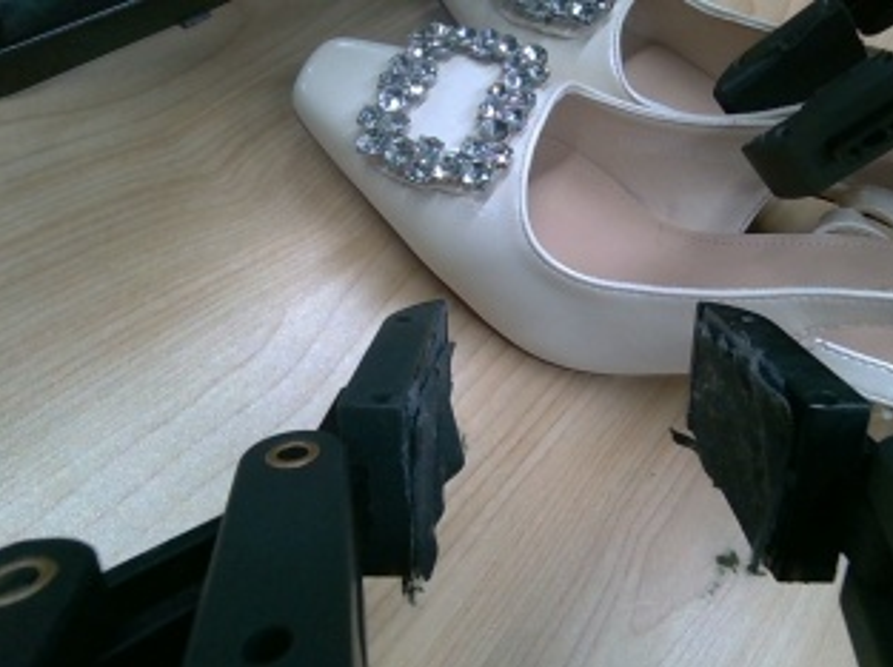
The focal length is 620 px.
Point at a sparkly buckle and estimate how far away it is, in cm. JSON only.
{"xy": [415, 161], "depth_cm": 16.1}
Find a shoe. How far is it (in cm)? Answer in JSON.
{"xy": [589, 229], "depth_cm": 20.4}
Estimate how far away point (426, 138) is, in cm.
16.2
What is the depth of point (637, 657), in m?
0.169
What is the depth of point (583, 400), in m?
0.193
